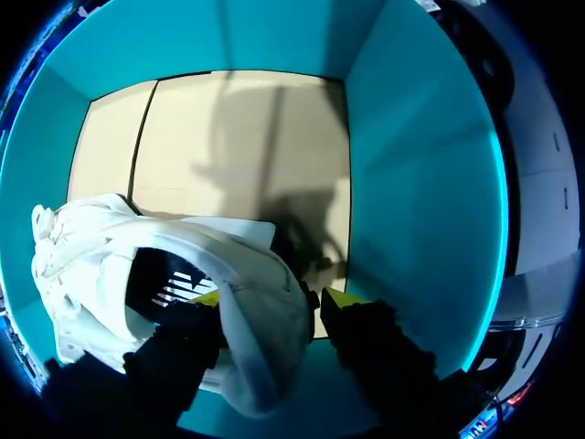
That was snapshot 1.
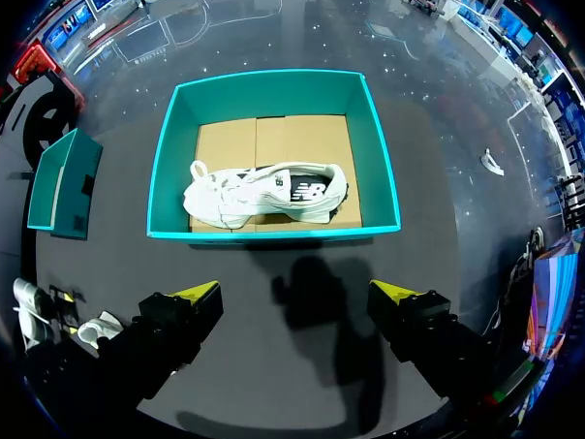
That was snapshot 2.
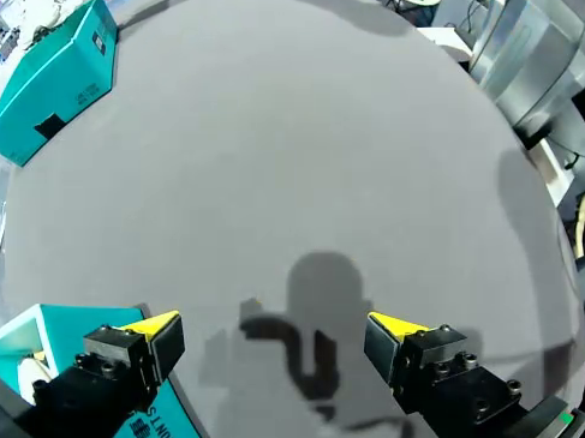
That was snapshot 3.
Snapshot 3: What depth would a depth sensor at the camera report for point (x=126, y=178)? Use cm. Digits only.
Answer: 28.2
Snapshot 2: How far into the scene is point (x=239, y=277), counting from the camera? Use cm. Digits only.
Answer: 37.8
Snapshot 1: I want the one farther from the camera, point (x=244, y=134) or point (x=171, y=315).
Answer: point (x=244, y=134)
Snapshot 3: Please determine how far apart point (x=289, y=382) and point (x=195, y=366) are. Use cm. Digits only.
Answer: 9.9
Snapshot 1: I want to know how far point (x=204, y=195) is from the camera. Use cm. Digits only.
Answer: 15.4
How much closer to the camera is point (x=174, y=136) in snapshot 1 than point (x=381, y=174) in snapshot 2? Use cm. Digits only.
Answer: 14.1
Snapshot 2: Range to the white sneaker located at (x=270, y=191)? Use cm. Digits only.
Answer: 30.2
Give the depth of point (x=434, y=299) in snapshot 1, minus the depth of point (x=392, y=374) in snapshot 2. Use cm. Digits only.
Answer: -27.1
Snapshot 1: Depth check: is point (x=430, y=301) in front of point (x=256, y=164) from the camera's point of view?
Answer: yes
